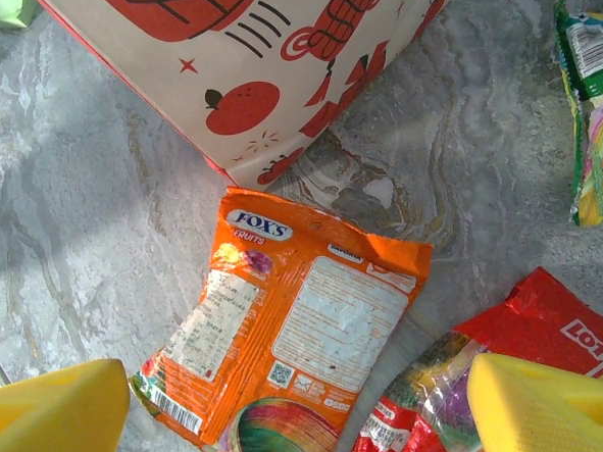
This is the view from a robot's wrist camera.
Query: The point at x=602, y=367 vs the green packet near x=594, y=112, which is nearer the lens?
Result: the point at x=602, y=367
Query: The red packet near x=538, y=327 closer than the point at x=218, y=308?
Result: yes
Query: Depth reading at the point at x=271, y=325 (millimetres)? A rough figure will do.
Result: 217 mm
